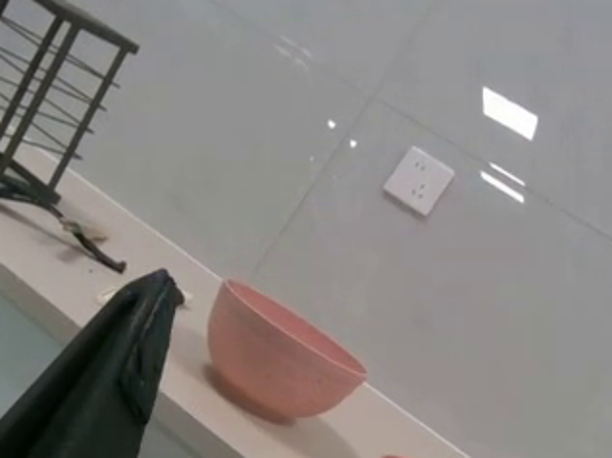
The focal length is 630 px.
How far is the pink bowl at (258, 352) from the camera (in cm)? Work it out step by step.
Real size ~ 12.2 cm
Edges: (208, 322), (338, 401)
Size in pixels = sqrt((338 - 208)**2 + (401 - 322)**2) = 152 px
Distance from the camera = focal length * real size / size in pixels = 630 * 12.2 / 152 = 50.6 cm
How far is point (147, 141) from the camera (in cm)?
112.2
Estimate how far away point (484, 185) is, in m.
0.97
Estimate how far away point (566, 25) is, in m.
0.95
